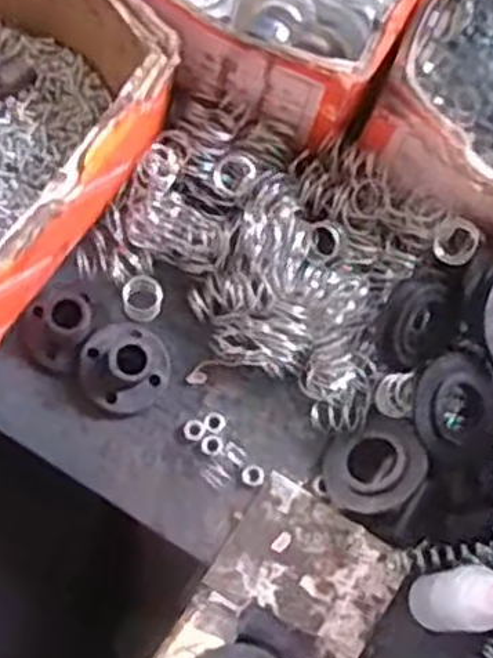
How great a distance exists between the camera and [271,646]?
1.197 ft

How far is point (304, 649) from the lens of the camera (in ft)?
1.204

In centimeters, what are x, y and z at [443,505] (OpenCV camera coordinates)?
(8.7, 8.0, 40.9)

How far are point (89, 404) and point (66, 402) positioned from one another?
1.4 centimetres

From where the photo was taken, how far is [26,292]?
15.84 inches

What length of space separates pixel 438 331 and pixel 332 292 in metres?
0.050

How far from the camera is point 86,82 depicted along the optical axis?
44.1 cm

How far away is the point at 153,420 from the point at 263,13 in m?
0.191

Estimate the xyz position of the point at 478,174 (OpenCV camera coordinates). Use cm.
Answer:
(9.4, -6.2, 39.3)

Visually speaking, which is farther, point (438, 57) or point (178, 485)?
point (438, 57)

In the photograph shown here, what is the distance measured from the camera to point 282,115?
433mm

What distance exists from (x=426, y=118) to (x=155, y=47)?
4.62 inches

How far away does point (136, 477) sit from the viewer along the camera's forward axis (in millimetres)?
409

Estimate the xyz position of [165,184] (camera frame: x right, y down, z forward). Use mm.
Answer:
(-39, -67, 426)

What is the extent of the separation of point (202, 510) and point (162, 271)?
0.115 meters

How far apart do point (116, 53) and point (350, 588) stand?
262 mm

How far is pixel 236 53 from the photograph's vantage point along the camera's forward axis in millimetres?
409

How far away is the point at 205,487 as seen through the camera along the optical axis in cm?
40.9

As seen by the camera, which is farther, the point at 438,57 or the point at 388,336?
the point at 438,57

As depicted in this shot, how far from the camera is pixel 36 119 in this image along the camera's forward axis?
1.430 ft
